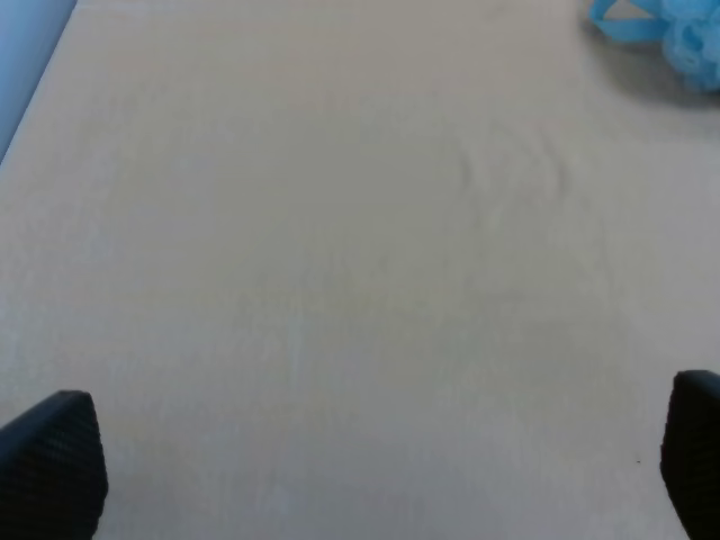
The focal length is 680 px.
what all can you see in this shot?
A pale beige surface, part of a blue puffy mesh-like item, a light blue strip along one edge, and two black gripper fingers.
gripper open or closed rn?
It's open, with the two fingers well apart.
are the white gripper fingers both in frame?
Both are in frame, but they're black.
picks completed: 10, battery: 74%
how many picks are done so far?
10 picks
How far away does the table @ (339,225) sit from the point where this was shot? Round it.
Roughly 0.44 m.
